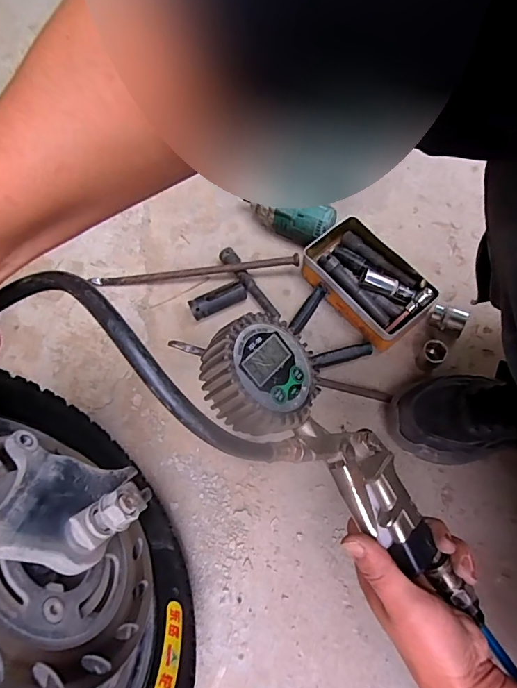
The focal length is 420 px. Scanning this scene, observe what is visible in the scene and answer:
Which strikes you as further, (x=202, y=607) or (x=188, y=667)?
(x=202, y=607)

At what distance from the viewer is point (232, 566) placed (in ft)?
1.502

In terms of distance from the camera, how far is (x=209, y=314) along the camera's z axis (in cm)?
57.9

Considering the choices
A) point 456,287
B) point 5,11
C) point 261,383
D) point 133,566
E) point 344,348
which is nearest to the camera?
point 261,383

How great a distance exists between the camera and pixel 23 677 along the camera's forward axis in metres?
0.218

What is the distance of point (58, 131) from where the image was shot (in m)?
0.183

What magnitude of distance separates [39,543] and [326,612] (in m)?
0.326

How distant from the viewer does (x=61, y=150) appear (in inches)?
7.36

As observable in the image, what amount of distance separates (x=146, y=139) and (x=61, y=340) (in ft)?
1.485

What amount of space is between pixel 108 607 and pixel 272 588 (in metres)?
0.219

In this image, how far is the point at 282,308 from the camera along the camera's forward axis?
59.3 centimetres

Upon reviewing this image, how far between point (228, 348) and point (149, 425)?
1.085 feet

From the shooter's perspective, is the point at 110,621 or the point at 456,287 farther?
the point at 456,287

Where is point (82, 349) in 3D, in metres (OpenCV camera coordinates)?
(-0.233, 0.009, 0.575)

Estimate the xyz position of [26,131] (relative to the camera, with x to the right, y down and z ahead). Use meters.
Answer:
(-0.093, -0.085, 0.183)

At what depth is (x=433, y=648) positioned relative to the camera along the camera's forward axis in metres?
0.231

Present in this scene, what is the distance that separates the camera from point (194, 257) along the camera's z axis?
63.6 centimetres

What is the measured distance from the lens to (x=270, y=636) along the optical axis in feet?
1.398

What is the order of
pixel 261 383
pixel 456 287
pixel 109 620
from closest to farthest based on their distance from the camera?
pixel 261 383 → pixel 109 620 → pixel 456 287

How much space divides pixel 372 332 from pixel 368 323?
12 millimetres

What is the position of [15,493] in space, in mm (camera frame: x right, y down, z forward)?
(-154, 96, 270)

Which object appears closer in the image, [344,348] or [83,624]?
[83,624]

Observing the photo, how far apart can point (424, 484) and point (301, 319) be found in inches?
10.23
